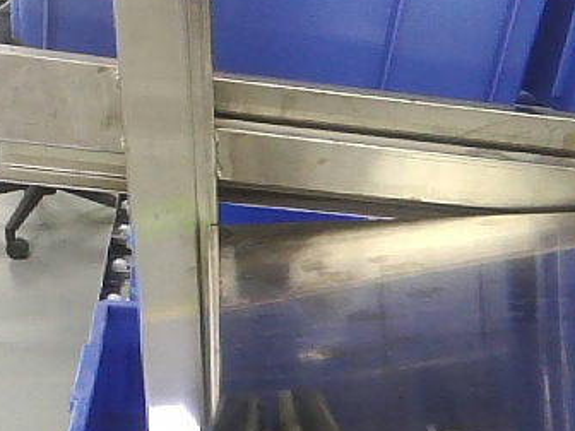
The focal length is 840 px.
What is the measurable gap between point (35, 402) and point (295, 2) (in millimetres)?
1290

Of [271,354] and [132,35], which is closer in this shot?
[271,354]

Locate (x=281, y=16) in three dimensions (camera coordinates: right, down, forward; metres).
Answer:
(-0.005, -0.166, 0.711)

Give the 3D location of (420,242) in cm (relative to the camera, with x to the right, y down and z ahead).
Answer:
(9.3, 1.9, 59.6)

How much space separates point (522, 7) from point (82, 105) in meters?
0.375

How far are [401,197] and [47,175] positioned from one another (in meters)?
0.276

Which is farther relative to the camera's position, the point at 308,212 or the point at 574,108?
the point at 574,108

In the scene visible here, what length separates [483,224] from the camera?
625 mm

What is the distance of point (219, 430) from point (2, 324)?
2.071m

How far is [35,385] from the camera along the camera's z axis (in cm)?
179.3

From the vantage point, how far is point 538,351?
0.456 metres

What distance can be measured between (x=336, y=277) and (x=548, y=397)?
16.5cm

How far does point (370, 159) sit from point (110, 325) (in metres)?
0.548

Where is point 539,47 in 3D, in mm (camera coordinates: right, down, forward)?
(222, -148, 756)

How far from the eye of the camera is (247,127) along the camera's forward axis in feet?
2.028

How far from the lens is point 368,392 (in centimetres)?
41.7

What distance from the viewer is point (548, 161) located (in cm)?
66.3

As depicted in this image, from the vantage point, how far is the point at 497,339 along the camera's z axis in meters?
0.468

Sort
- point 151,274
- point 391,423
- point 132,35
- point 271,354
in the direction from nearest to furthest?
point 391,423 < point 271,354 < point 132,35 < point 151,274

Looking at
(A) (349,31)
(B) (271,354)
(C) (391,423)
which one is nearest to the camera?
(C) (391,423)

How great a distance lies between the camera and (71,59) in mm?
613

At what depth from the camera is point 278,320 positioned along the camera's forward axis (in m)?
0.485

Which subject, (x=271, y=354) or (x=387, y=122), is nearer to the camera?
(x=271, y=354)
